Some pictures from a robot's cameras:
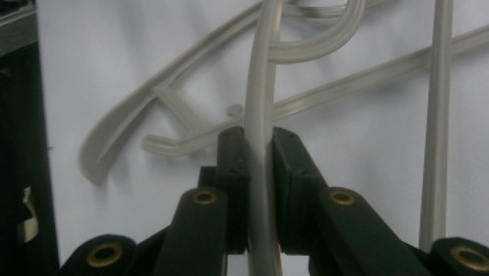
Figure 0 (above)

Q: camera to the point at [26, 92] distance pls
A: 11.9in.
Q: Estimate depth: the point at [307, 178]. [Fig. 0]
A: 2.9in.
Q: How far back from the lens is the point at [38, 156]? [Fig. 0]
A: 10.4in.
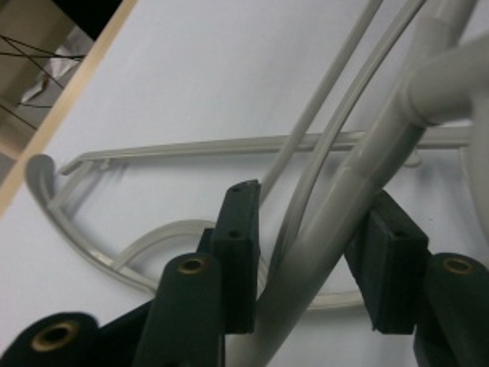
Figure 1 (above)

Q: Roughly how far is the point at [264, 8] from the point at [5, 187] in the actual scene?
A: 14.3in.
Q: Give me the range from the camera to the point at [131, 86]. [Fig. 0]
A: 8.4in.
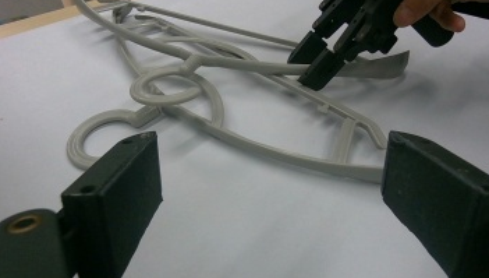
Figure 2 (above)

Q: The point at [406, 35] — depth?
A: 16.1in.
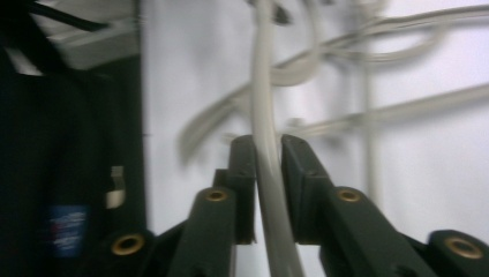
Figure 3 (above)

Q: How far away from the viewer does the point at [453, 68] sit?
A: 8.8in.
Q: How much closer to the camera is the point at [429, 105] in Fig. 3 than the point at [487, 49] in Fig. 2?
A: 6.6in.
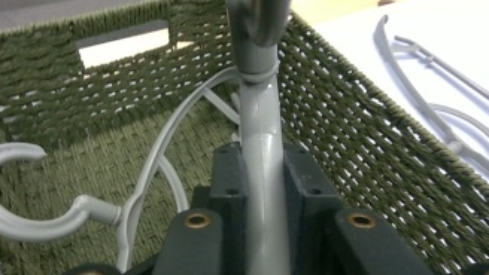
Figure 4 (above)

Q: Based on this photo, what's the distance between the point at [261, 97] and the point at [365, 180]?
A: 7.2in.
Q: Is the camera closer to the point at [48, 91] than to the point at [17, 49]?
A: No.
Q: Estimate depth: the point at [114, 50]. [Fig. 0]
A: 8.9in.
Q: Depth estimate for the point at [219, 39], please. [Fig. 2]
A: 15.1in.
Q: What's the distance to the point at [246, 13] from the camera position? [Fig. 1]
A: 13.1in.
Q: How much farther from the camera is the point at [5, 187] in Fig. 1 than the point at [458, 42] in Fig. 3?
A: 8.0in.
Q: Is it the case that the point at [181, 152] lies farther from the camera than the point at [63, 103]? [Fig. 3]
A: No.
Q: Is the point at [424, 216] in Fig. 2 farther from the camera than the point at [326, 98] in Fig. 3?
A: No.
